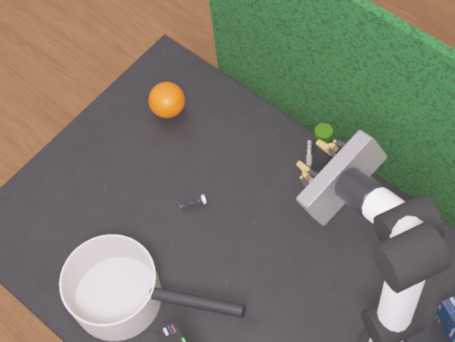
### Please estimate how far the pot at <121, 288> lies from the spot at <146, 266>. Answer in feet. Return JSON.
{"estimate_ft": 0.2}

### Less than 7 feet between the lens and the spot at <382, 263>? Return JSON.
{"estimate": true}

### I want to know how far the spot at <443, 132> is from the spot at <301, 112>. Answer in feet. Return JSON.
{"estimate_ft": 1.4}

